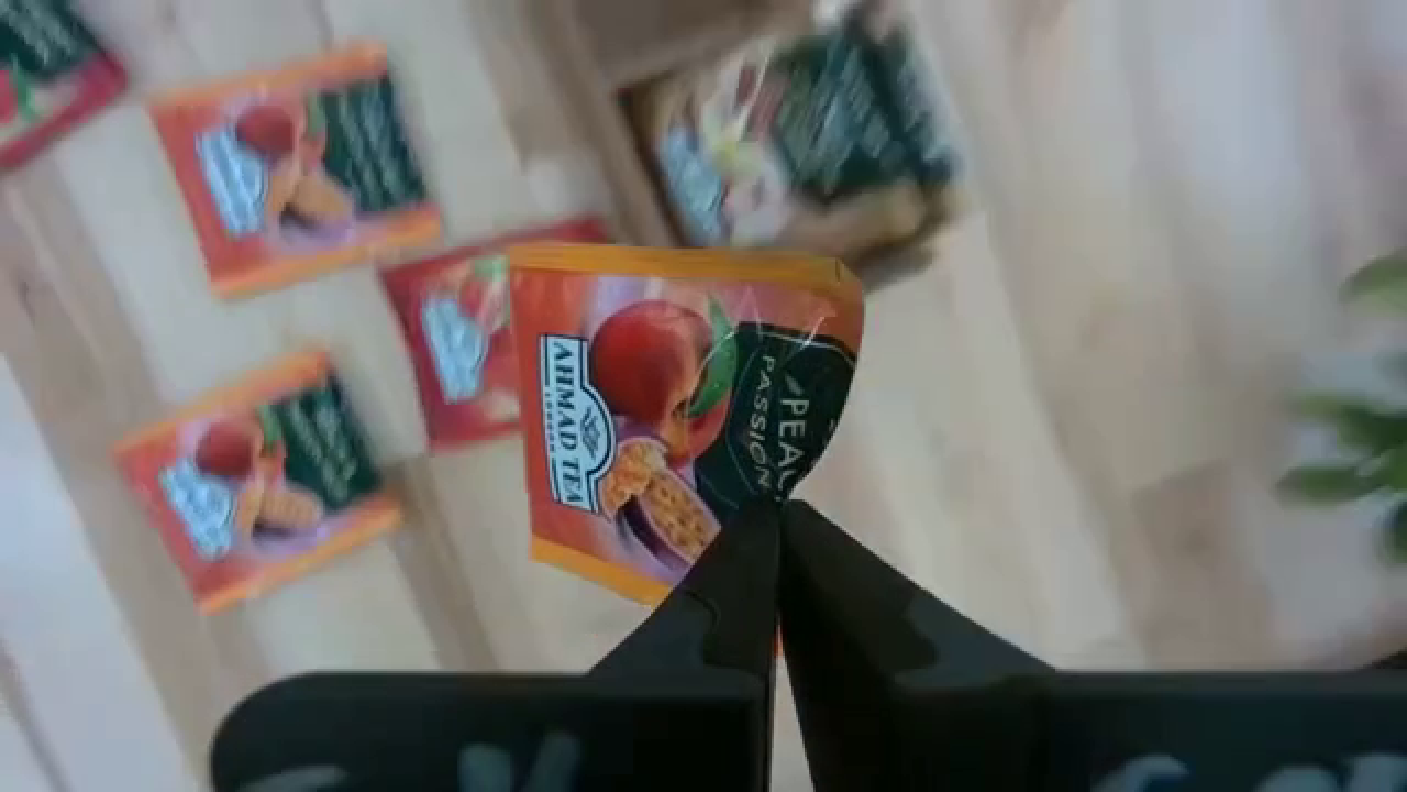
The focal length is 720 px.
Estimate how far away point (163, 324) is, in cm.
23.0
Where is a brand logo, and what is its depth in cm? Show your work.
Pixel: (579, 427)
Endpoints: (571, 337), (586, 508)
Apparent size = sqrt((586 - 571)^2 + (508 - 337)^2) = 172 px
True size: about 3.0 cm
Depth = focal length * true size / apparent size = 720 * 3.0 / 172 = 12.6 cm
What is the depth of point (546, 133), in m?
0.24
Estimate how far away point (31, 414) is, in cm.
22.7
